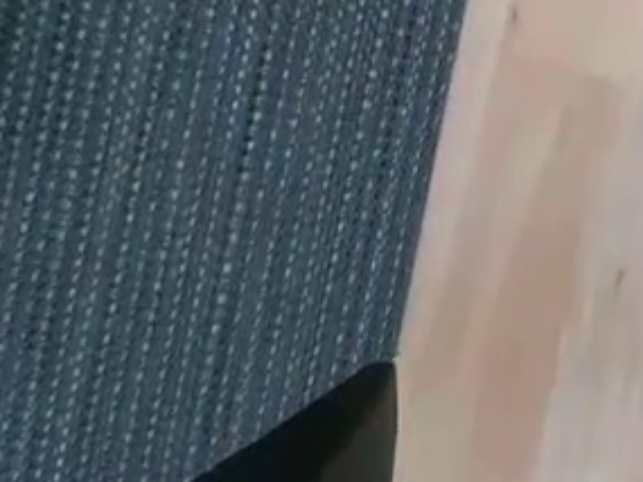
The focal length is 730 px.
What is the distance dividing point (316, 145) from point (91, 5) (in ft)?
0.301

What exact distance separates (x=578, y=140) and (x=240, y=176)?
0.115 m

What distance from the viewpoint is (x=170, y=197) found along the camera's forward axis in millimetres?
265

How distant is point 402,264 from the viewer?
248mm

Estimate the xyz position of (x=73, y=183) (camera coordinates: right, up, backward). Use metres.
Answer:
(-0.082, 0.019, -0.272)

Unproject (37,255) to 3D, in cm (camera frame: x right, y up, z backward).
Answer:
(-9.5, -0.5, -27.4)

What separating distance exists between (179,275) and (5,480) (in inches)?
3.68

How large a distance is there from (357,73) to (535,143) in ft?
0.212

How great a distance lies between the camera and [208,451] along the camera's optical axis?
0.852 ft

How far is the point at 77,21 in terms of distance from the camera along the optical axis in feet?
0.898

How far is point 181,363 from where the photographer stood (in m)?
0.263

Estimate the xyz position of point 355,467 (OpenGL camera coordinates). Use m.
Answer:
(0.004, -0.025, -0.080)

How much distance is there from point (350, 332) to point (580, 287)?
0.079 m

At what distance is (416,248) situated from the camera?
247mm

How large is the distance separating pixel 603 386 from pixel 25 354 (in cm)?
19.8

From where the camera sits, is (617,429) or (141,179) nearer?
(617,429)

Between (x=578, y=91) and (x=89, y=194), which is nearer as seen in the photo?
(x=578, y=91)

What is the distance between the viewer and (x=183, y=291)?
263 mm

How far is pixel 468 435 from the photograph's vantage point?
241 mm

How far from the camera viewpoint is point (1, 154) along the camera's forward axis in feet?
0.913

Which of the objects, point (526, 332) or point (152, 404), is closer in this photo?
point (526, 332)
